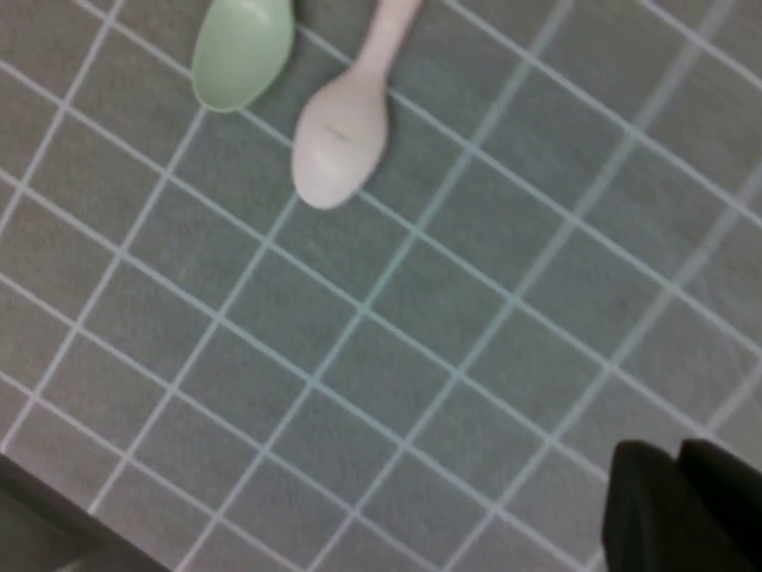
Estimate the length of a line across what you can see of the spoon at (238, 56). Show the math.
Real size ≈ 3.8 cm
Endpoints: (193, 56), (288, 56)
Apparent size = 288 - 193 = 95 px
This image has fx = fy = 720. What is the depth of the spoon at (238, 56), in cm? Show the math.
Distance = focal length * real size / apparent size = 720 * 3.8 / 95 = 28.8 cm
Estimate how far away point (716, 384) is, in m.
0.30
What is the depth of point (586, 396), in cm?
30.2
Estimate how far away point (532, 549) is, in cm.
32.0
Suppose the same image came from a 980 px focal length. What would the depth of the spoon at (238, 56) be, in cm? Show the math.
Distance = focal length * real size / apparent size = 980 * 3.8 / 95 = 39.2 cm
